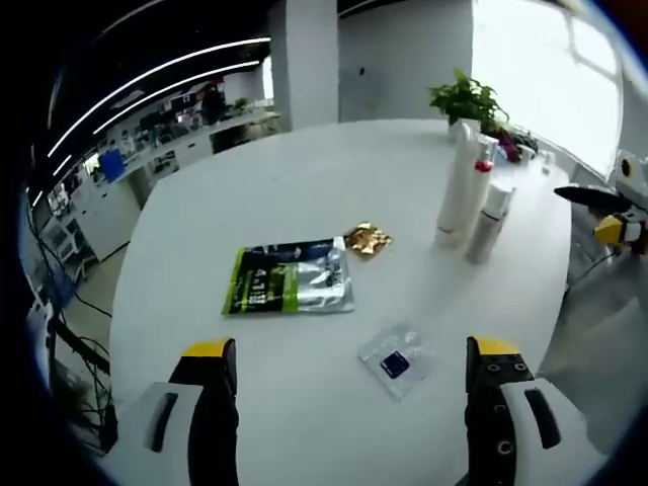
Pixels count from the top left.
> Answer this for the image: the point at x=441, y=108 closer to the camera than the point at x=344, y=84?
yes
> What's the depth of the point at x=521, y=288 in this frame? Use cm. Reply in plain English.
The photo places the point at x=521, y=288 at a depth of 23.3 cm.
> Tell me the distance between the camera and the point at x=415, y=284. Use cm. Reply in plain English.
From the viewpoint of this photo, the point at x=415, y=284 is 25.3 cm away.
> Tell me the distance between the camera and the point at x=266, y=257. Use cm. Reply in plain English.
Measured from the camera, the point at x=266, y=257 is 28.7 cm away.
